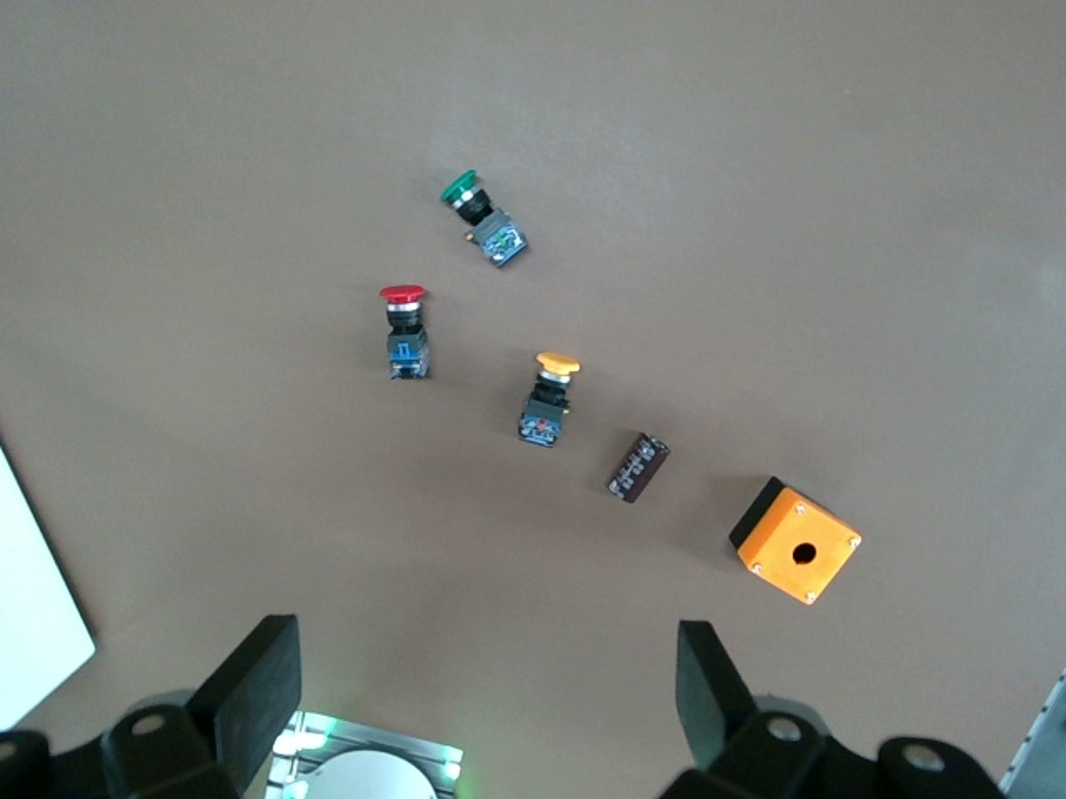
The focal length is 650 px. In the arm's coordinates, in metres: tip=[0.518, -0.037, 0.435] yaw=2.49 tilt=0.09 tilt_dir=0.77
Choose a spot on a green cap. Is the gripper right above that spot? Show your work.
Green cap: pixel (463, 183)
Going straight down, the gripper lands at: (526, 368)
Error right in the picture ~ -0.048 m
Error up in the picture ~ 0.159 m
Picture right, in the arm's axes = (cos(yaw), sin(yaw)) = (cos(2.49), sin(2.49)) = (-0.795, 0.606)
Picture up, in the arm's axes = (-sin(yaw), cos(yaw)) = (-0.606, -0.795)
Move = error right * picture right + error up * picture up = -0.048 * (-0.795, 0.606) + 0.159 * (-0.606, -0.795) = (-0.058, -0.155) m
Target = tip + move = (0.518, -0.037) + (-0.058, -0.155) = (0.460, -0.192) m
Distance to move = sqrt((-0.058)**2 + (-0.155)**2) = 0.165 m
Lined up (within 0.02 m)? 0.165 >= 0.02, so no
